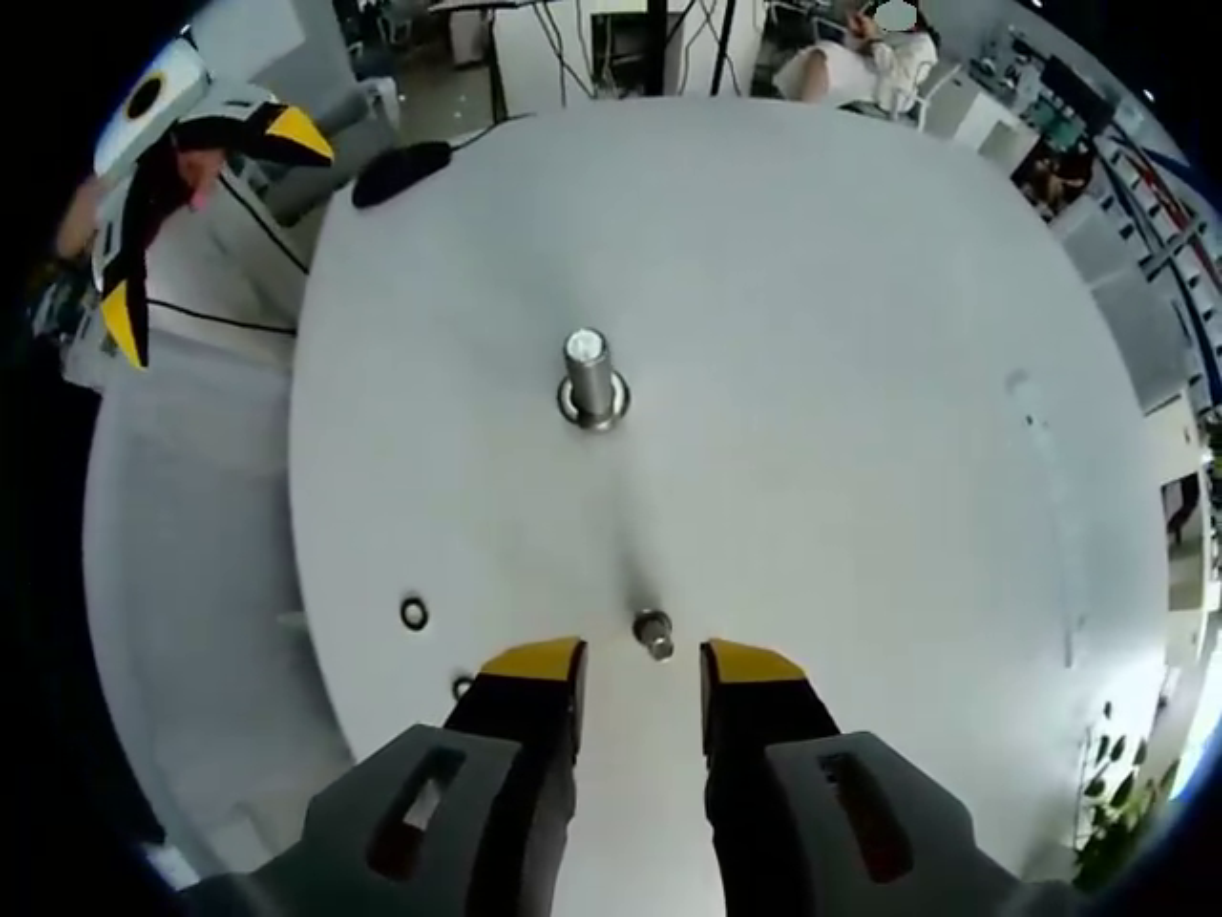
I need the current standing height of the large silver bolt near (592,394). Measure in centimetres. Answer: It's 6.7 cm tall.
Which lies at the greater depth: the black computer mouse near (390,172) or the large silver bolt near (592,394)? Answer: It would be the black computer mouse.
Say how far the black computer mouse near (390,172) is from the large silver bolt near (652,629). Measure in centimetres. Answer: roughly 43.1 cm
